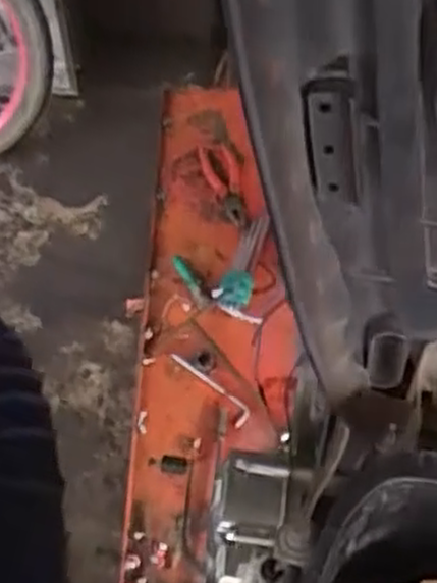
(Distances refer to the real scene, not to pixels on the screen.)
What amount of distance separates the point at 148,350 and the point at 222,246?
22.1cm

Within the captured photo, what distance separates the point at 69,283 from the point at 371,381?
1.38 metres

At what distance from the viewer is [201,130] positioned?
4.682ft

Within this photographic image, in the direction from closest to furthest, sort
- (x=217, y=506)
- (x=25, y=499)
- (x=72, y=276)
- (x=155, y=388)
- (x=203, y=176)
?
(x=25, y=499) < (x=217, y=506) < (x=155, y=388) < (x=203, y=176) < (x=72, y=276)

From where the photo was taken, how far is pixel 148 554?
3.347ft

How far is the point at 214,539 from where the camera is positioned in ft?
2.28

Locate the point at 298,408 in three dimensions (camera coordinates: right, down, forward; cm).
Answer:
(7.7, 11.2, 76.7)

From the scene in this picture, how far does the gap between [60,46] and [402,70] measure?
5.280 ft

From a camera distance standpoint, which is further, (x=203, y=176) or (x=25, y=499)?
(x=203, y=176)

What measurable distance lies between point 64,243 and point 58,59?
1.294 feet

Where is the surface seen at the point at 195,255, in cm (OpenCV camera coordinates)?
(-3.6, -5.4, 128.1)

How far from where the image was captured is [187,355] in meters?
1.20

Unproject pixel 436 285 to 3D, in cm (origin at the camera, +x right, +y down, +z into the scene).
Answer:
(10.6, -0.2, 40.0)

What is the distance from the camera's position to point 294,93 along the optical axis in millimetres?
310

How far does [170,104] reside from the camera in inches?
57.77

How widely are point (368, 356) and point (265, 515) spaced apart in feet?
0.98

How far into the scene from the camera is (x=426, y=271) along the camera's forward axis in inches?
15.38

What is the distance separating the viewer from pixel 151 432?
3.706 feet

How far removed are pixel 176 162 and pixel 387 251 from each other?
104.0cm

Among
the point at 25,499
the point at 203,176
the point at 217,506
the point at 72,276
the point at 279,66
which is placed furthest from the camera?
the point at 72,276

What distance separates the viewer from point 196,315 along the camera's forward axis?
121.7 cm

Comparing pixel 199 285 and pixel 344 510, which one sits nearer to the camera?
pixel 344 510

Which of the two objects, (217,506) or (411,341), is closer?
(411,341)
